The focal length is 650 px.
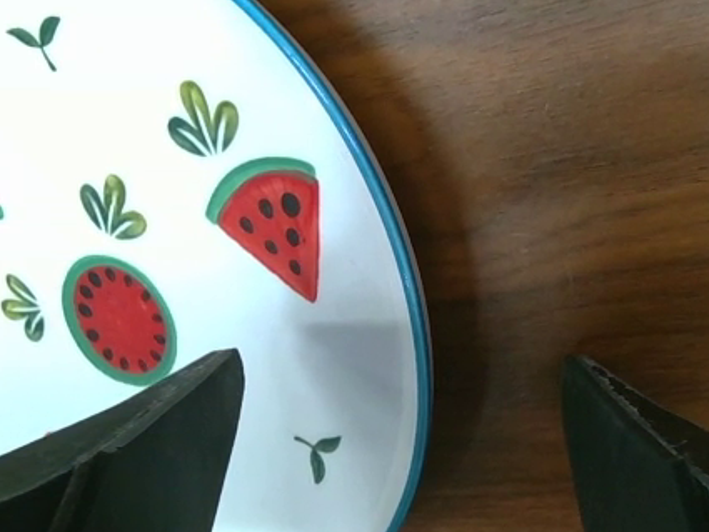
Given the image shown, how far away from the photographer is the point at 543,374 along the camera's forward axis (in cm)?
15.1

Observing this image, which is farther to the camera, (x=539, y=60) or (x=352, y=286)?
(x=352, y=286)

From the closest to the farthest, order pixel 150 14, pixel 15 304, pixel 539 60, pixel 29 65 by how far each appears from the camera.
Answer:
pixel 539 60
pixel 150 14
pixel 29 65
pixel 15 304

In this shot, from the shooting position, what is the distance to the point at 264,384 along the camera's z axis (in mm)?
179

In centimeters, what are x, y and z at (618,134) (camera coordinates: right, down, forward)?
(5.3, -2.7, 12.6)

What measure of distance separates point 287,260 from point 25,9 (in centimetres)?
9.0

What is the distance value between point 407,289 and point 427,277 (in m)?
0.02

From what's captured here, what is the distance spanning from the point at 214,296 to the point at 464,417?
0.239 feet

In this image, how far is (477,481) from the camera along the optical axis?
0.554 feet

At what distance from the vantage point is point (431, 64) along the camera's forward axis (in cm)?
13.9

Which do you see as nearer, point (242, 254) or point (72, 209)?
point (242, 254)

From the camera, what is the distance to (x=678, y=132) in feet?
0.40

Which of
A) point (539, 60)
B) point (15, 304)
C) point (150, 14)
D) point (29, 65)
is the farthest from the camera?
point (15, 304)

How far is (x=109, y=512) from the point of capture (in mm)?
92

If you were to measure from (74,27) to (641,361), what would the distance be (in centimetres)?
15.6

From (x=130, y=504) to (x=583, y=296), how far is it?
0.10m

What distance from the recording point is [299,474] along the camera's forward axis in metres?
0.18

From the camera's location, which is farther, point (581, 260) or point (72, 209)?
point (72, 209)

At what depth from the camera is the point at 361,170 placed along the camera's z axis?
0.13 meters

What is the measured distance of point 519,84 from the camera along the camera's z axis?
132 mm

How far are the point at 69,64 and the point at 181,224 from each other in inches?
1.90

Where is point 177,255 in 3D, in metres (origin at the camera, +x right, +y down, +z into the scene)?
(-0.046, -0.003, 0.179)

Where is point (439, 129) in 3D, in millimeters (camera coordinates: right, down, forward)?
(19, -30, 143)
